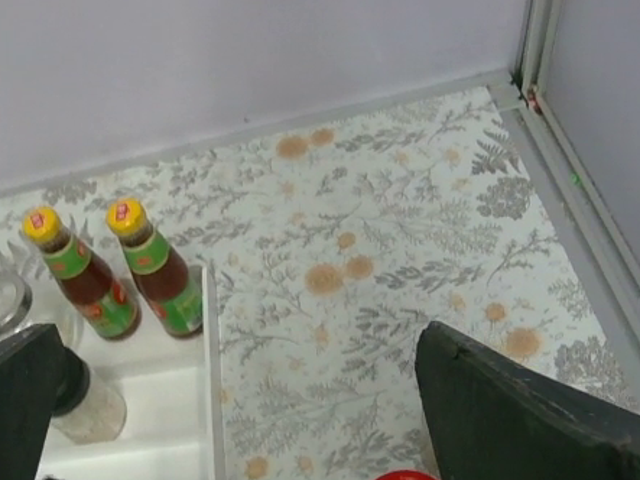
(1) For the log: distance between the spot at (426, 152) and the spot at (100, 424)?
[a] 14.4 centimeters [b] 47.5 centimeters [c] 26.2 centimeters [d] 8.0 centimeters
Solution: b
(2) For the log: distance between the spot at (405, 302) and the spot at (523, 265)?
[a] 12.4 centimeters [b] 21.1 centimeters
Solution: a
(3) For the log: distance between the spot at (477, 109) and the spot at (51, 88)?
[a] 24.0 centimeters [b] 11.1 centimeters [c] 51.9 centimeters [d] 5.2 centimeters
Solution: c
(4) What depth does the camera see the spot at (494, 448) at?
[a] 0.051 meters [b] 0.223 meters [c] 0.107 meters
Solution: c
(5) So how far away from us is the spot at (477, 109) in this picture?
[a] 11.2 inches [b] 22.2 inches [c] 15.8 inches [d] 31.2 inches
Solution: d
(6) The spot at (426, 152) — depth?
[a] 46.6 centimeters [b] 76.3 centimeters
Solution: b
